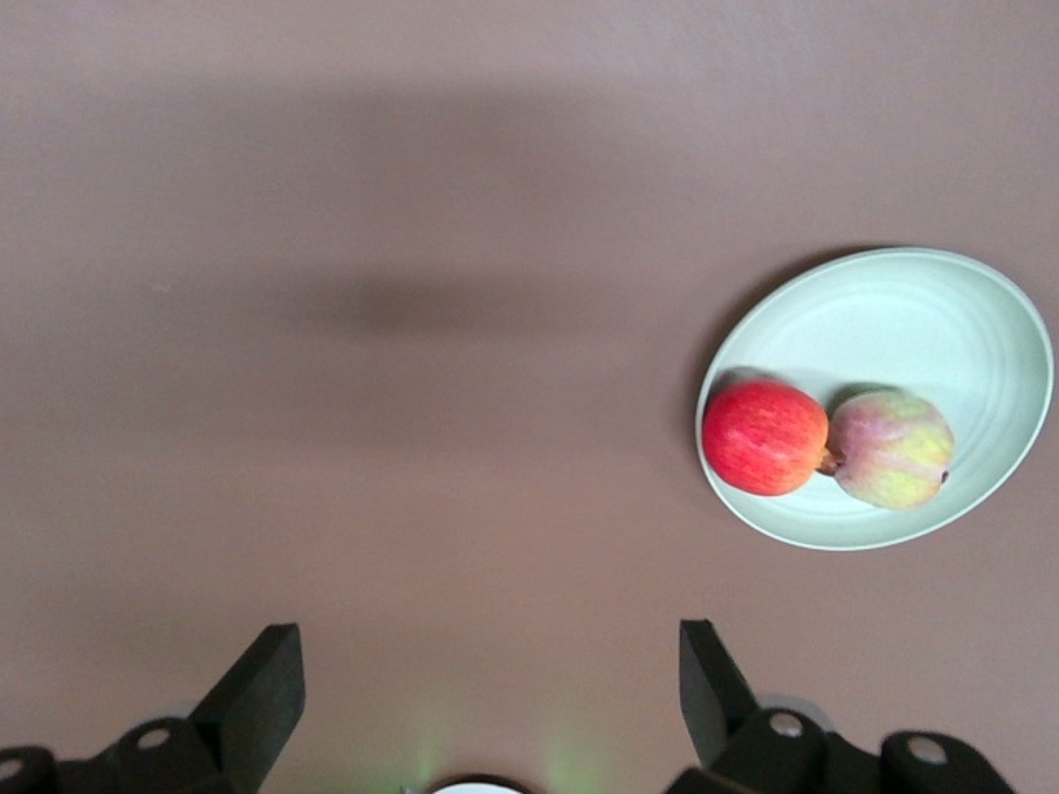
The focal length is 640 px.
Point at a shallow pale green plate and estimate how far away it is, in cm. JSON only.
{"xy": [978, 315], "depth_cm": 41.3}
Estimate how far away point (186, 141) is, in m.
0.402
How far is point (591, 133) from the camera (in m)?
0.383
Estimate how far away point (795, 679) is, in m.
0.575
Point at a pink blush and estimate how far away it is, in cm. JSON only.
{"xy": [892, 449], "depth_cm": 39.1}
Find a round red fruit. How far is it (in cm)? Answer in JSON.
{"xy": [765, 437], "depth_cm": 39.2}
